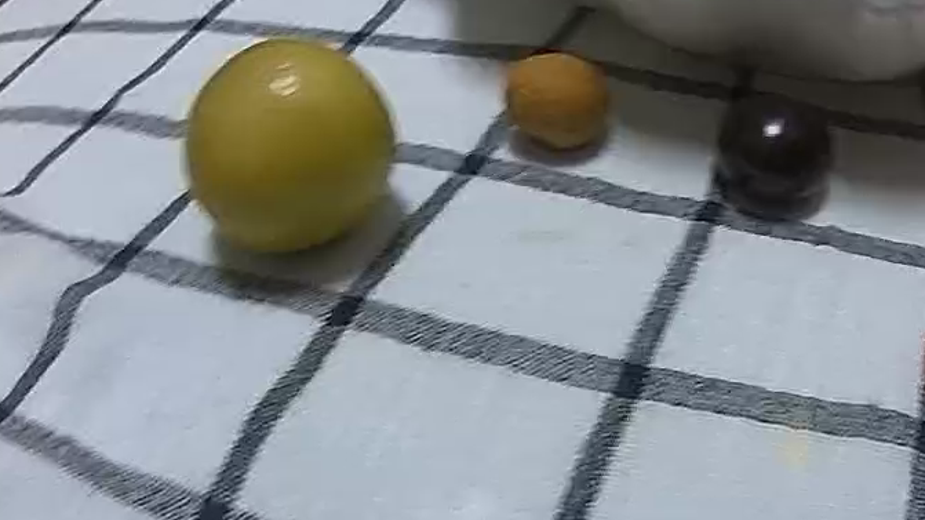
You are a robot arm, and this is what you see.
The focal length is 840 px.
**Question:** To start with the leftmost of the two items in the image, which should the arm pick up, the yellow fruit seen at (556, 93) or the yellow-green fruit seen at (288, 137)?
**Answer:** the yellow-green fruit

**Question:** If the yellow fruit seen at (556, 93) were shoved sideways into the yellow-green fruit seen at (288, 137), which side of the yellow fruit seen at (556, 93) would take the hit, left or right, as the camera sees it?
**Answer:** left

